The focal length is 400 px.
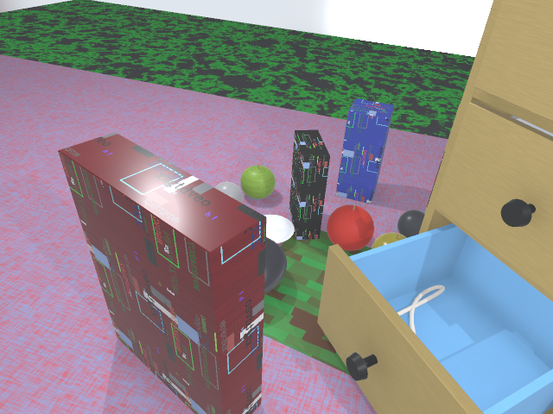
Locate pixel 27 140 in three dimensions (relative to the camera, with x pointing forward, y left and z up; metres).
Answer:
(0.942, 0.566, 0.152)

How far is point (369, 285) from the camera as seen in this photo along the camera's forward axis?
402mm

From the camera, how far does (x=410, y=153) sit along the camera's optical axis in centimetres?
97.1

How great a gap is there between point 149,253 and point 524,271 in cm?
36.8

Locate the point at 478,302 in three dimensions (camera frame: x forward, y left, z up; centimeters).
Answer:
(56.5, -29.6, -14.0)

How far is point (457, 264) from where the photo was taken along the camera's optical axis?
1.934 feet

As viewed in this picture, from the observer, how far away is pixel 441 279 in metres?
0.60

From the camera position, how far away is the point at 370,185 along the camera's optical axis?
764 millimetres

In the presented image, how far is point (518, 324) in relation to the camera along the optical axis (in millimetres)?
512

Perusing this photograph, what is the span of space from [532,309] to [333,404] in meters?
0.28

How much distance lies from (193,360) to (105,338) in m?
0.21

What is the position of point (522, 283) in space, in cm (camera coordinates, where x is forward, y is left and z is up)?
(49.3, -31.7, -9.9)

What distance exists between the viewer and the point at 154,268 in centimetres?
33.7

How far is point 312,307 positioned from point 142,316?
24.6 centimetres

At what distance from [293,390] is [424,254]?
0.811ft

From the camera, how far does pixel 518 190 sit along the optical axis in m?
0.39

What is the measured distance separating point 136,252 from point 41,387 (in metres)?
0.25

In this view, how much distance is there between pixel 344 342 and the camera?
18.45 inches
